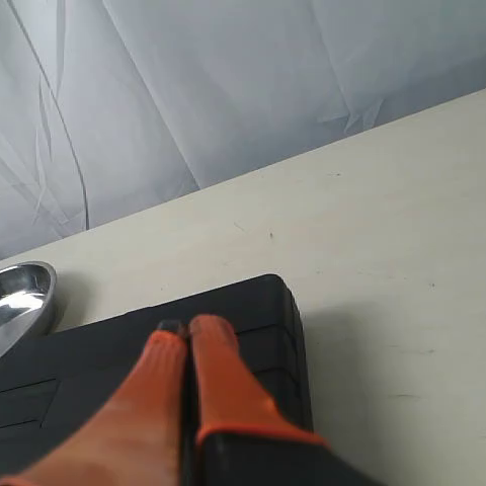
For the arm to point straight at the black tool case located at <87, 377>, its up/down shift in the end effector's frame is 17.4 cm down.
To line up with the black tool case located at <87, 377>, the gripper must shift left.
